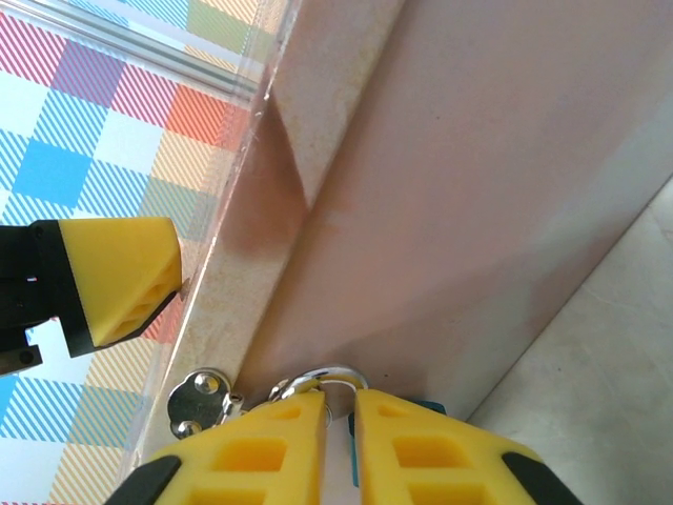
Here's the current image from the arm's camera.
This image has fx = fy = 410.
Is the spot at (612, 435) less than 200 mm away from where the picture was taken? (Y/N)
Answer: Y.
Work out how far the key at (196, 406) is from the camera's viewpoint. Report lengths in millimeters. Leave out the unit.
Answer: 94
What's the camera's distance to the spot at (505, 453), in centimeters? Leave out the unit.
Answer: 6.2
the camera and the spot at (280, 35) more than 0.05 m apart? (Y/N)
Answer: Y.
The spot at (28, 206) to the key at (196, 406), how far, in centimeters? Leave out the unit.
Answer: 69.6
